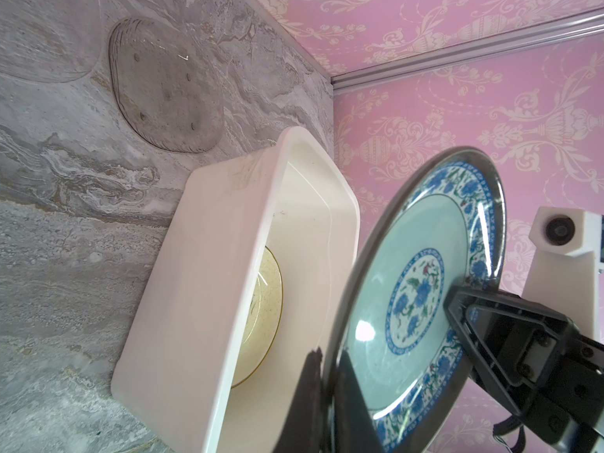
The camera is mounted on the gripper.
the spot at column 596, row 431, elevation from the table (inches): 15.8
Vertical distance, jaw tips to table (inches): 11.7
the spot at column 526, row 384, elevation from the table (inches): 14.7
